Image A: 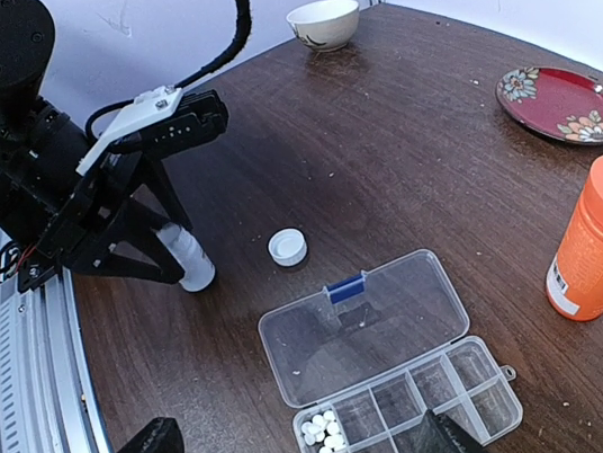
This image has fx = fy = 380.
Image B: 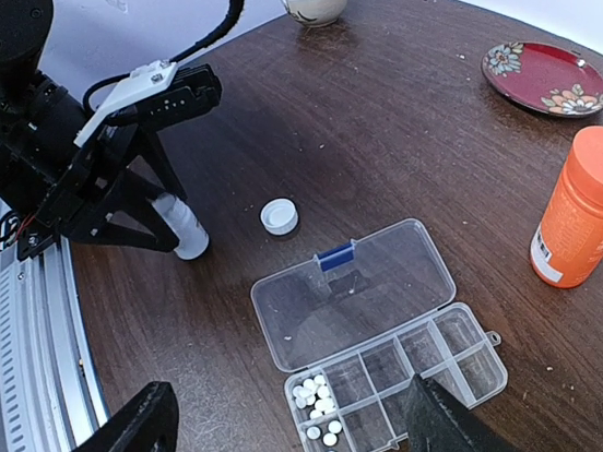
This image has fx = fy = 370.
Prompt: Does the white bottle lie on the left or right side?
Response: left

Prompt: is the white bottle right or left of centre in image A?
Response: left

